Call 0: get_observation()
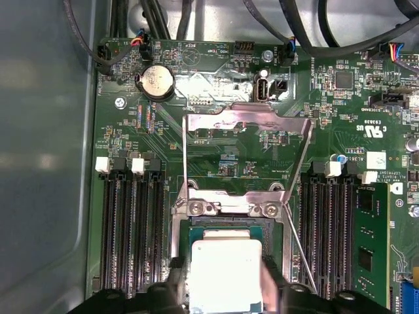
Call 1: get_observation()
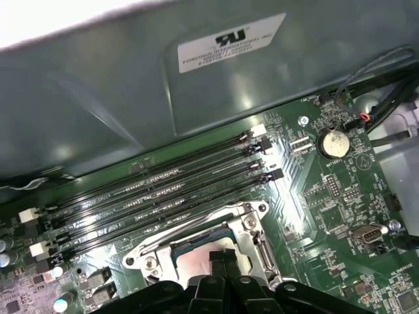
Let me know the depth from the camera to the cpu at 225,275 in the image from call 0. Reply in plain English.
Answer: I'd say 0.154 m.
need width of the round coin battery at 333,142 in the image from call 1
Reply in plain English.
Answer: Around 0.023 m, I'd say.
